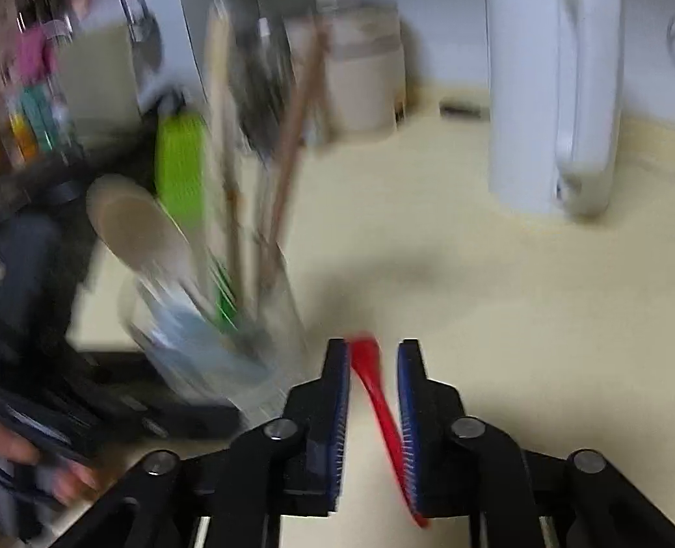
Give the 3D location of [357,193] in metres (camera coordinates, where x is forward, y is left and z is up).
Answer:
(0.442, -0.022, 0.090)

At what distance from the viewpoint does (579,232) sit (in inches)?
12.89

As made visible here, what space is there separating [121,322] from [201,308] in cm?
19.7

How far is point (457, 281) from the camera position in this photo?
0.311 m

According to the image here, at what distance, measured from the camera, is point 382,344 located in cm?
27.6

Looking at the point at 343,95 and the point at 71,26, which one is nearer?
the point at 343,95

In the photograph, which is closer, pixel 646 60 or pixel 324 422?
pixel 324 422

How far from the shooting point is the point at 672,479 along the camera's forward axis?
145 millimetres

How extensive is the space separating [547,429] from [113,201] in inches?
10.12

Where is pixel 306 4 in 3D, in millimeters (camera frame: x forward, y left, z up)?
(601, 65, 482)

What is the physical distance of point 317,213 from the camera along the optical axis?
422mm

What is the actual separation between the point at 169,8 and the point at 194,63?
0.122m

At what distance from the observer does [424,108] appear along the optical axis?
60.5cm

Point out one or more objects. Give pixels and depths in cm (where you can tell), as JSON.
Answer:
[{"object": "red spoon", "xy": [381, 405]}, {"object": "glass", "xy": [244, 340]}, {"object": "beige canister", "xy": [367, 81], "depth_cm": 49.2}, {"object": "white kettle", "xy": [554, 86], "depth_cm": 26.6}]

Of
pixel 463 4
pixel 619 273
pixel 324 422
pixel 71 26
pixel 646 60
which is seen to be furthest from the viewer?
pixel 71 26

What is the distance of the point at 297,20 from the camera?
1.523 ft

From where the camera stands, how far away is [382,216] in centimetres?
39.8
